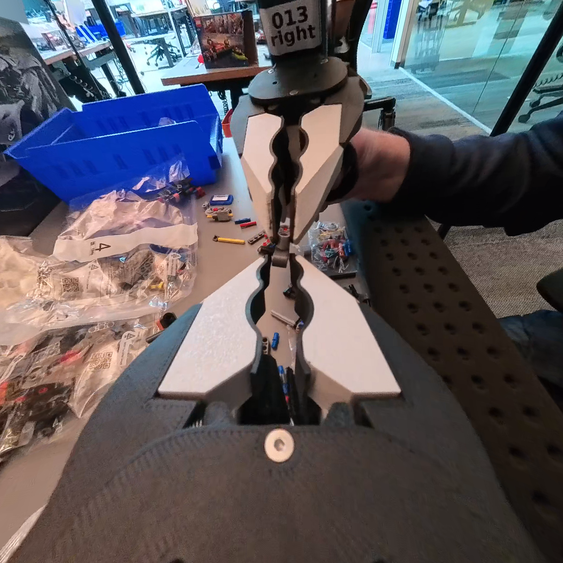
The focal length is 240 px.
Tell me the distance from the viewpoint to the spot at <364, 294>.
25.0 cm
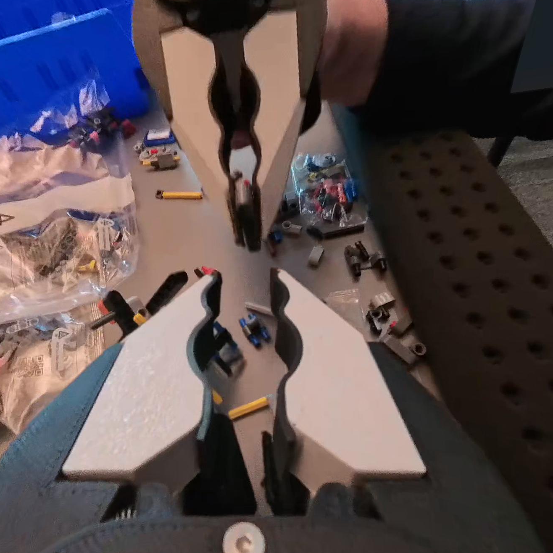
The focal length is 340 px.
Tell me the distance from the viewpoint to the spot at <214, 236>.
29.6 cm
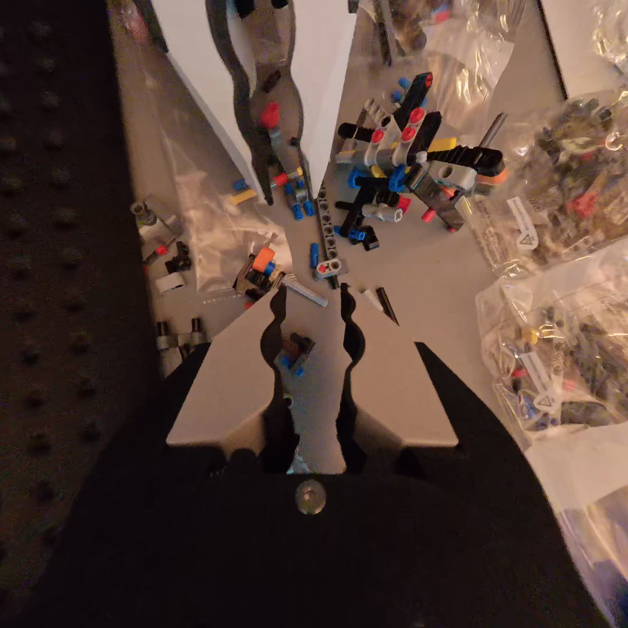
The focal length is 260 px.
Tell me the distance from the viewpoint to the spot at <503, 328>.
17.7 cm
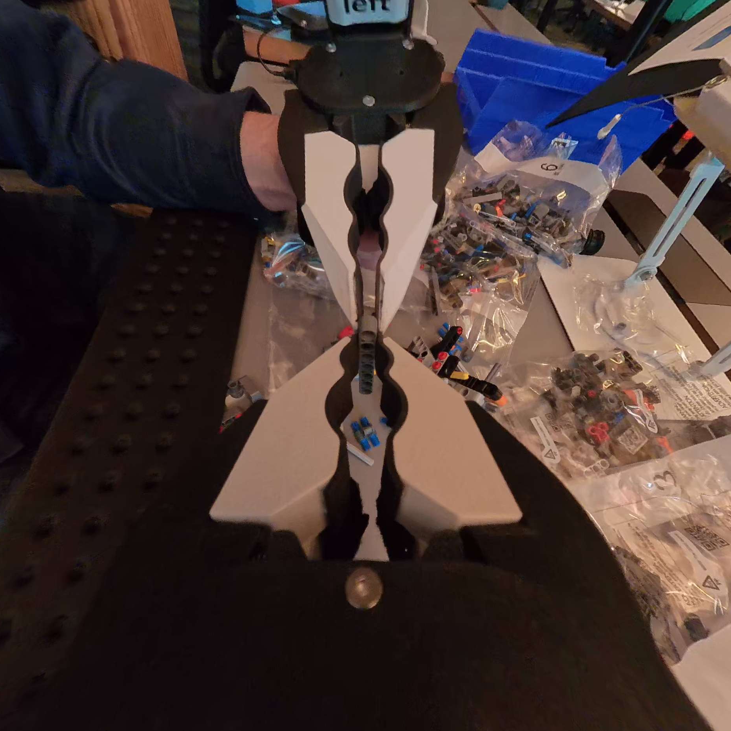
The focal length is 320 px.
Tell me the distance from the viewpoint to the spot at <655, 68>.
33.4 cm
